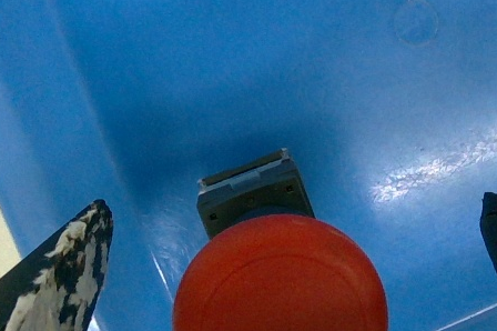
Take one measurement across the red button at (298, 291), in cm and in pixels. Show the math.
Physical size ≈ 3.7 cm
Edge pixels: (178, 291), (384, 291)
Apparent size = 384 − 178 = 206 px
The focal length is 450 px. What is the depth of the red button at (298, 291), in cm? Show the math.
Depth = focal length × physical size / apparent size = 450 × 3.7 / 206 = 8.1 cm
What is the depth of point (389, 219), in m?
0.155
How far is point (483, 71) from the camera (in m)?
0.155
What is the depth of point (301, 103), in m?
0.150
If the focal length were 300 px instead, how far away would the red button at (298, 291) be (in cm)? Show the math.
Depth = focal length × physical size / apparent size = 300 × 3.7 / 206 = 5.4 cm
